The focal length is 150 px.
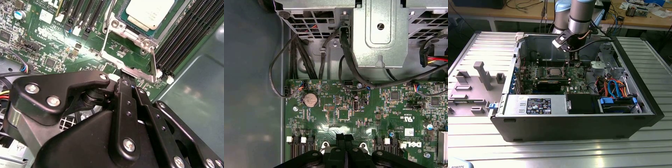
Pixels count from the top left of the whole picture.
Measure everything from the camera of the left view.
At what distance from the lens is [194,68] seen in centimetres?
19.0

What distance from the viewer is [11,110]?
7.2 centimetres

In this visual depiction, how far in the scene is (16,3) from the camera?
155mm

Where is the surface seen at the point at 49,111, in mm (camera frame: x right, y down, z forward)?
(-28, 13, 67)

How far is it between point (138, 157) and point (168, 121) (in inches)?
2.20

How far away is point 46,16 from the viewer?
0.166 metres

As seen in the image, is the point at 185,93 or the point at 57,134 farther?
the point at 185,93

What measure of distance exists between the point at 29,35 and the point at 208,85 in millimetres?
216

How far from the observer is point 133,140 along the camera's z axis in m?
0.068

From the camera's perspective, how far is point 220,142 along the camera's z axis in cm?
12.9

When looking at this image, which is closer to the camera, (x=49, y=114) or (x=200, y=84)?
(x=49, y=114)

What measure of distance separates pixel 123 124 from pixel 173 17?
152mm

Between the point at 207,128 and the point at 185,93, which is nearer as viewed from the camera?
the point at 207,128

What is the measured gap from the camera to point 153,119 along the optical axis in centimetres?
9.1

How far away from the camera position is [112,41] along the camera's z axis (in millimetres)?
185

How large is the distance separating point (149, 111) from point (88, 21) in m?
0.126

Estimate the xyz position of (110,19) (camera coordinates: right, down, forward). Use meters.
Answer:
(-0.002, -0.073, 0.167)
